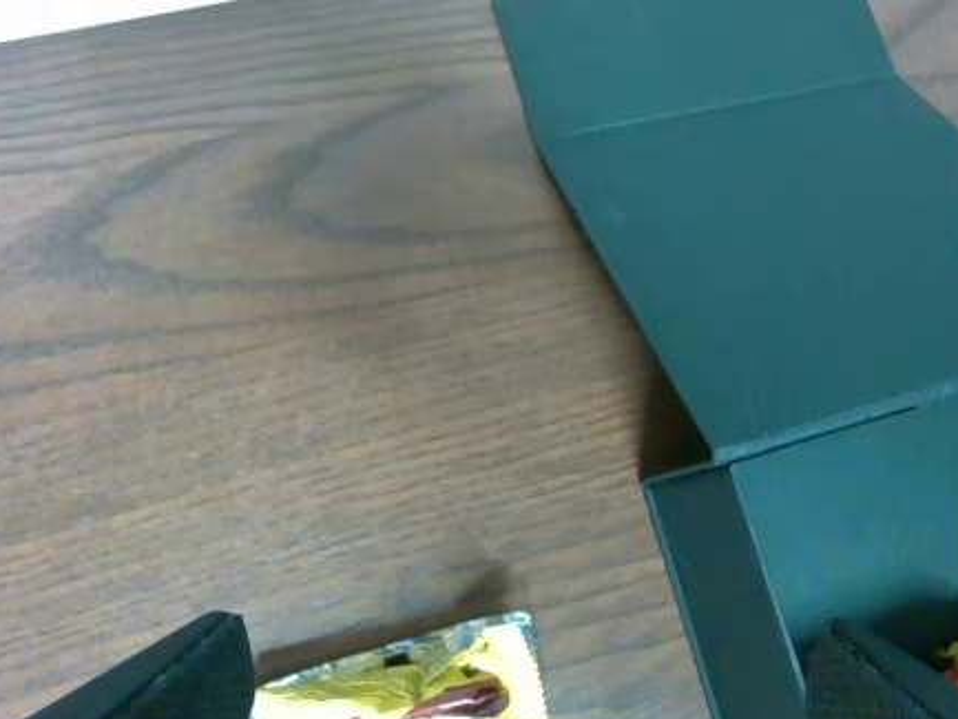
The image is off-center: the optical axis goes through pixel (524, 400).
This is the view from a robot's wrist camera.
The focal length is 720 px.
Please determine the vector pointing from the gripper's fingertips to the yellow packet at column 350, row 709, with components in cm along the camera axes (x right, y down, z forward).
(-5.9, 7.4, 15.3)
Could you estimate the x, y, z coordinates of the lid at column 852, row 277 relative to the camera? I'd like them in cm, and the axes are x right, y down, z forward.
(13.0, -4.8, 28.3)
